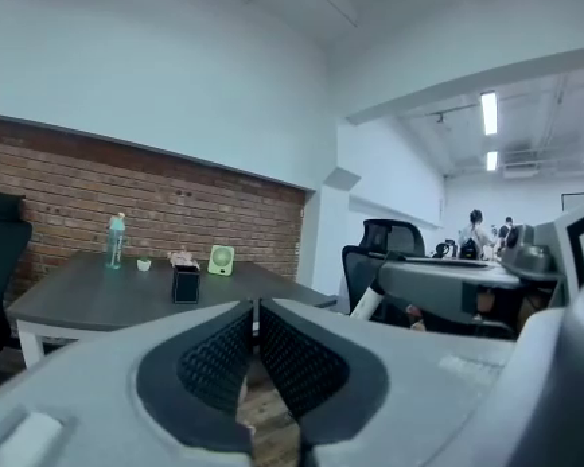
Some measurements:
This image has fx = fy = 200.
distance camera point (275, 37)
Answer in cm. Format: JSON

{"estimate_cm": 138.0}

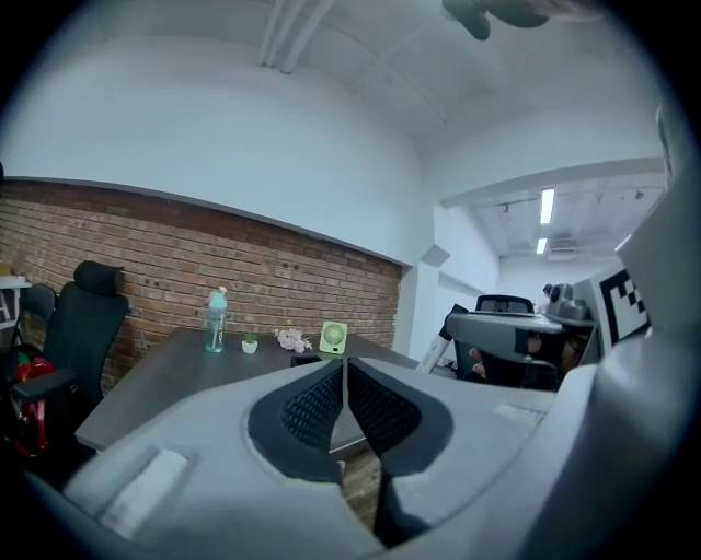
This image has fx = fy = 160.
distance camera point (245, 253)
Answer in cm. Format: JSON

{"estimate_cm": 87.6}

